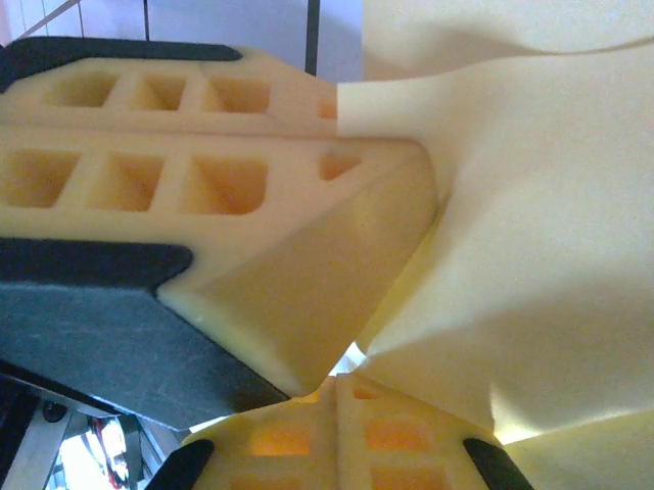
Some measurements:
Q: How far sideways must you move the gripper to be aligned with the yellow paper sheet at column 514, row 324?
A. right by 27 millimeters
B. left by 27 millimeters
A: A
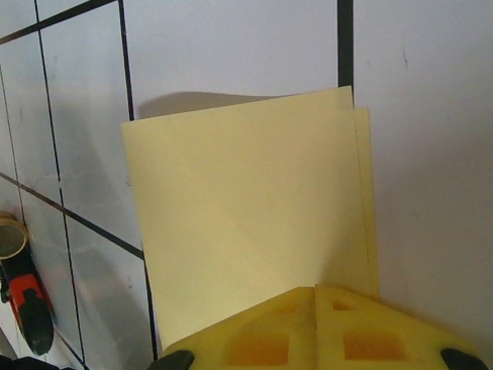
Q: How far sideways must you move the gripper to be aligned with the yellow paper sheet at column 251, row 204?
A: Left by 16 millimeters
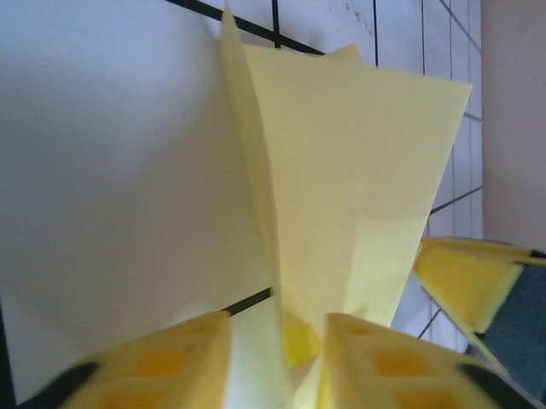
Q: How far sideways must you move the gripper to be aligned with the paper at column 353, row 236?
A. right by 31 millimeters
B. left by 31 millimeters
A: A
